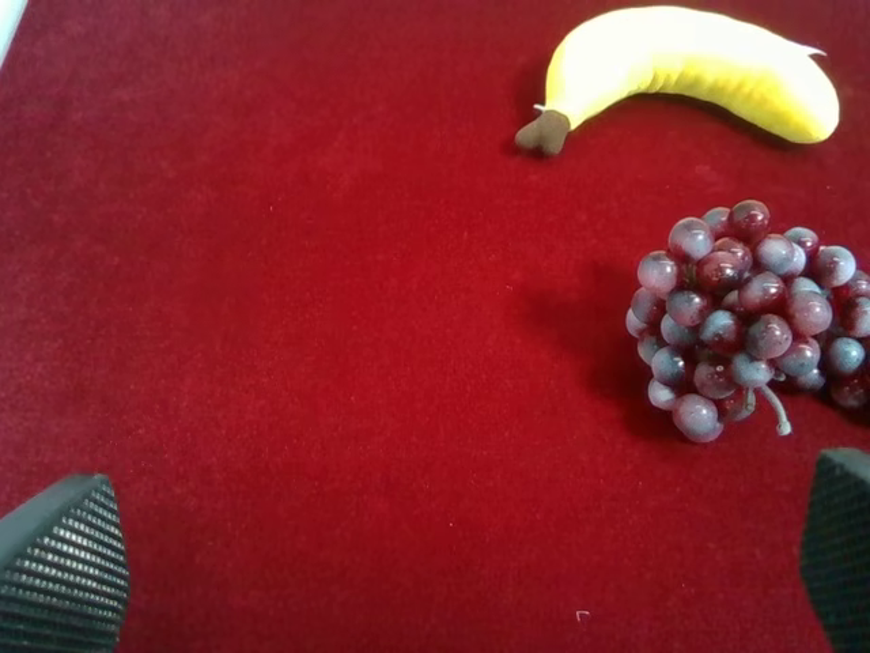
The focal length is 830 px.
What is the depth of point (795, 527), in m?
0.367
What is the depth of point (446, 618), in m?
0.343
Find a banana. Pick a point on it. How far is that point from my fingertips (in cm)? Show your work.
Where the fingertips would meet: at (464, 521), depth ≈ 12.0 cm
Banana: at (693, 64), depth ≈ 48.6 cm
Ahead = object depth − fingertip depth = 48.6 − 12.0 = 36.6 cm
Right of the fingertips ≈ 14.4 cm
Down from the fingertips ≈ -18.1 cm
Distance = √(ahead² + right² + down²) = √(36.6² + 14.4² + (-18.1)²) = 43.3 cm
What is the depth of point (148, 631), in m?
0.339
